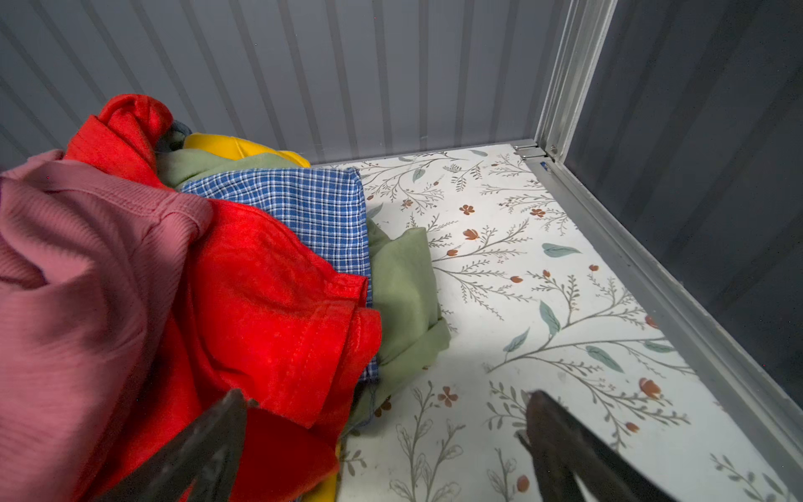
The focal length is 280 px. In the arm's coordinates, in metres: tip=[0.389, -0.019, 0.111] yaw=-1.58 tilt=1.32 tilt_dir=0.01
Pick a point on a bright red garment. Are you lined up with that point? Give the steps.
Bright red garment: pixel (274, 330)
Spot straight below the gripper: (398, 481)
Gap right in the image ~ -0.050 m
Gap up in the image ~ 0.035 m
Image right, in the arm's axes = (cos(yaw), sin(yaw)) = (cos(-1.58), sin(-1.58)) = (-0.009, -1.000)
Image up, in the arm's axes = (-sin(yaw), cos(yaw)) = (1.000, -0.009)
Move = gap right * image right + gap up * image up = -0.050 * (-0.009, -1.000) + 0.035 * (1.000, -0.009) = (0.035, 0.050) m
New position = tip + move = (0.389, -0.019) + (0.035, 0.050) = (0.424, 0.031) m
Distance to move = sqrt(0.035**2 + 0.050**2) = 0.061 m
Lined up (within 0.02 m)? 0.061 >= 0.02, so no
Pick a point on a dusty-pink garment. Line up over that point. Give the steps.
Dusty-pink garment: pixel (98, 234)
Spot straight below the gripper: (398, 481)
Gap right in the image ~ -0.113 m
Gap up in the image ~ 0.052 m
Image right, in the arm's axes = (cos(yaw), sin(yaw)) = (cos(-1.58), sin(-1.58)) = (-0.009, -1.000)
Image up, in the arm's axes = (-sin(yaw), cos(yaw)) = (1.000, -0.009)
Move = gap right * image right + gap up * image up = -0.113 * (-0.009, -1.000) + 0.052 * (1.000, -0.009) = (0.053, 0.113) m
New position = tip + move = (0.389, -0.019) + (0.053, 0.113) = (0.442, 0.094) m
Distance to move = sqrt(0.053**2 + 0.113**2) = 0.125 m
Lined up before moving (within 0.02 m)? 0.125 >= 0.02, so no
